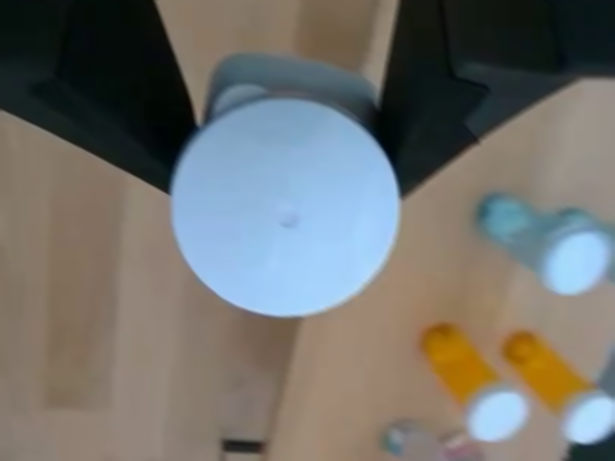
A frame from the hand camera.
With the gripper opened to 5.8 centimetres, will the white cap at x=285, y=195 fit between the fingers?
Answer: yes
